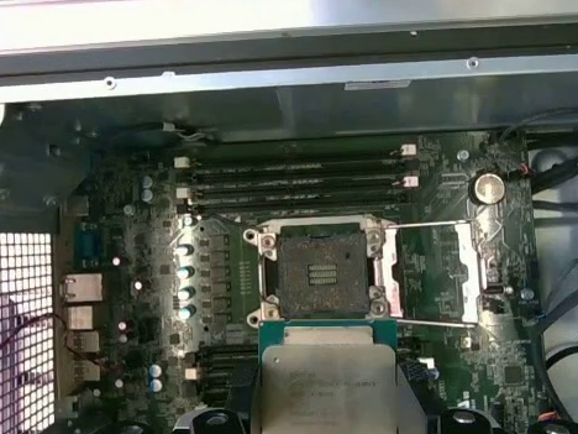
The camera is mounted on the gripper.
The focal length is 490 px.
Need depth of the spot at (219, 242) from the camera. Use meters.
0.329m.
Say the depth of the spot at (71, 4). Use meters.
0.344m.
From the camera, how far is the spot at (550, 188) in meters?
0.340m.
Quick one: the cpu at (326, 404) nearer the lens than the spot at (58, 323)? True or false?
True.
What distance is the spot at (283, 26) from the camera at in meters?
0.351m.
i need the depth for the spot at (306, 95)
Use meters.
0.234m.
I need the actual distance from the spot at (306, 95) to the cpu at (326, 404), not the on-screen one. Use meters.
0.140m.
